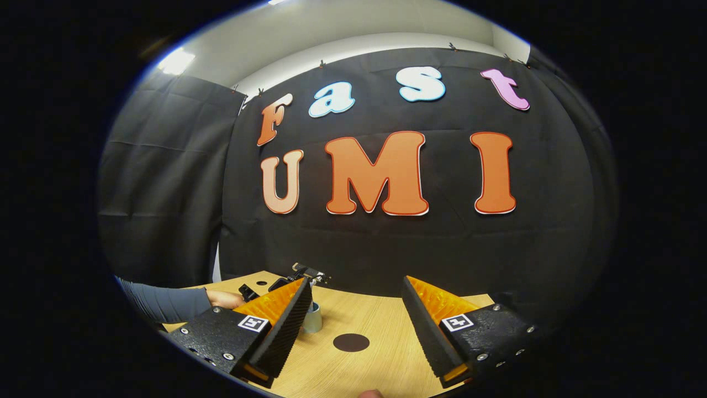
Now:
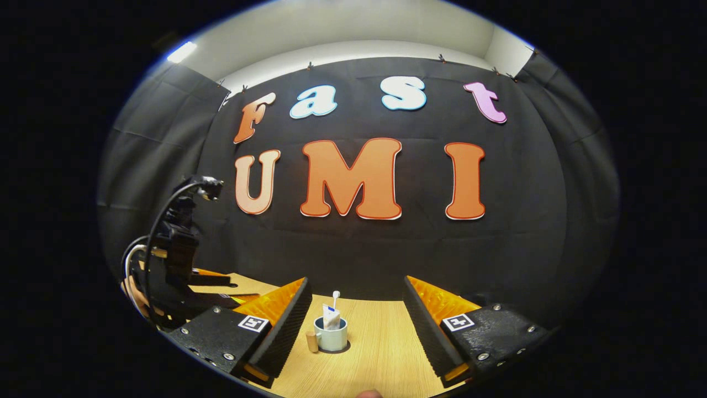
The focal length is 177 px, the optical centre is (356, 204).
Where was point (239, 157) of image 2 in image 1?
[264, 159]
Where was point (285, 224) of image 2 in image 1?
[312, 223]
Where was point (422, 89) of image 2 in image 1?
[439, 79]
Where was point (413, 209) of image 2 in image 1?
[440, 204]
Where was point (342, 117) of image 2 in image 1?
[361, 112]
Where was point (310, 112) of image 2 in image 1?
[328, 110]
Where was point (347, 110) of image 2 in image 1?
[365, 105]
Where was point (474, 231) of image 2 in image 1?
[505, 226]
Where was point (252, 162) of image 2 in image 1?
[277, 163]
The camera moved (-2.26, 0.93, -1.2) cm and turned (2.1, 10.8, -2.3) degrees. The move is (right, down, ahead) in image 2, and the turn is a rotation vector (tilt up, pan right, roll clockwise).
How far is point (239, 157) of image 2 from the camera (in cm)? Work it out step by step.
Same point in image 1: (264, 159)
Lens distortion: too large to triangulate
Depth by eye ≈ 71.4 cm
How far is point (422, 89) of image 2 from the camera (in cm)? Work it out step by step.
Same point in image 1: (439, 79)
Lens distortion: too large to triangulate
Depth by eye ≈ 54.2 cm
